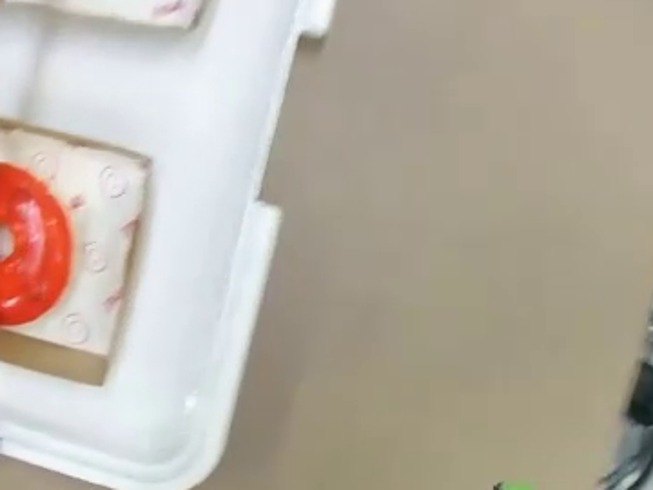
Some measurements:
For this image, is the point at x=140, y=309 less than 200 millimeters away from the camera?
no

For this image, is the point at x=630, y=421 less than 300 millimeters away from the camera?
no

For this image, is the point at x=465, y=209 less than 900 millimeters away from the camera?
yes

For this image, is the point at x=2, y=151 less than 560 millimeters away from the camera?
yes

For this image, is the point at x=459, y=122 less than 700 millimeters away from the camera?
yes

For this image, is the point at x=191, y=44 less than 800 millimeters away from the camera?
yes

